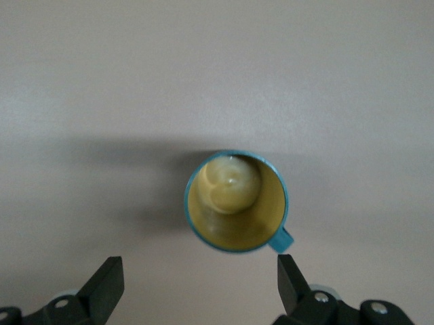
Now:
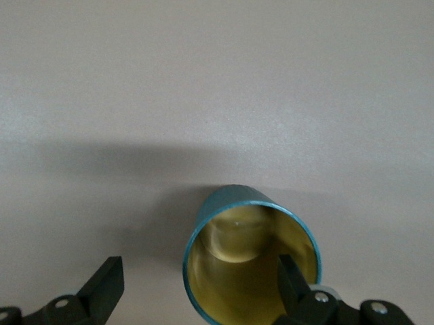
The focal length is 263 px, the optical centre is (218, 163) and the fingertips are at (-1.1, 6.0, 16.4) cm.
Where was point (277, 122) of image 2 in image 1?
[260, 96]
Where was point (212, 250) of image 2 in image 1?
[211, 206]
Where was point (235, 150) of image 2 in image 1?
[225, 120]
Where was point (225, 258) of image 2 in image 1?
[222, 211]
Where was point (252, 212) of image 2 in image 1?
[242, 170]
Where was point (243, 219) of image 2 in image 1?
[235, 177]
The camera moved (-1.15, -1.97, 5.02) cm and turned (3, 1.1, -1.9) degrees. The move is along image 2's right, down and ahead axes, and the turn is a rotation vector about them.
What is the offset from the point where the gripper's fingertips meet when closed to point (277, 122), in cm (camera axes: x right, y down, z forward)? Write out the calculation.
Same point in image 1: (260, 96)
Lens distortion: small
Without the rotation = (260, 96) rotated by (-3, -1.1, 1.9) degrees = (256, 112)
Parallax in x = 256 − 277 = -21 px
Pixels from centre = 256 − 218 = 38 px
Depth = (focal length × move right − pixels from centre × move ahead) ÷ parallax = (263 × (-1.15) − 38 × 5.02) ÷ (-21) = (-302.45 − 190.76) ÷ (-21) = -493.21 ÷ (-21) = 23.5 cm
Right of the camera = (x − centre x) × depth ÷ focal length = (277 − 218) × 23.5 ÷ 263 = 5.3 cm
Down from the camera = (y − centre y) × depth ÷ focal length = (122 − 163) × 23.5 ÷ 263 = -3.7 cm
From the fingertips = (right, down, depth) − fingertips = (5.3, -3.7, 23.5) − (-1.1, 6.0, 16.4) = (6.4, -9.7, 7.1) cm
Would the fingertips close on that exact spot? no
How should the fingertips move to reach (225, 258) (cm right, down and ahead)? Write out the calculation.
Same point in image 1: (222, 211)
Lens distortion: small
Without the rotation = (222, 211) rotated by (-3, -1.1, 1.9) degrees = (215, 225)
Parallax in y = 225 − 258 = -33 px
Pixels from centre = 225 − 163 = 62 px
Depth = (focal length × move down − pixels from centre × move ahead) ÷ parallax = (263 × (-1.97) − 62 × 5.02) ÷ (-33) = (-518.11 − 311.24) ÷ (-33) = -829.35 ÷ (-33) = 25.1 cm
Right of the camera = (x − centre x) × depth ÷ focal length = (225 − 218) × 25.1 ÷ 263 = 0.7 cm
Down from the camera = (y − centre y) × depth ÷ focal length = (258 − 163) × 25.1 ÷ 263 = 9.1 cm
From the fingertips = (right, down, depth) − fingertips = (0.7, 9.1, 25.1) − (-1.1, 6.0, 16.4) = (1.8, 3.1, 8.7) cm
Would the fingertips close on that exact spot? no
